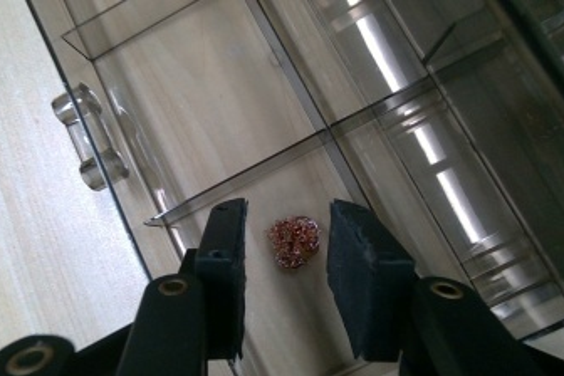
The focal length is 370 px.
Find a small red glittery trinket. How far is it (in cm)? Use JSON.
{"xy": [294, 242], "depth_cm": 12.3}
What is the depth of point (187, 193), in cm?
13.3
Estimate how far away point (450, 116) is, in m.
0.126
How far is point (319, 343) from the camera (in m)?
0.124
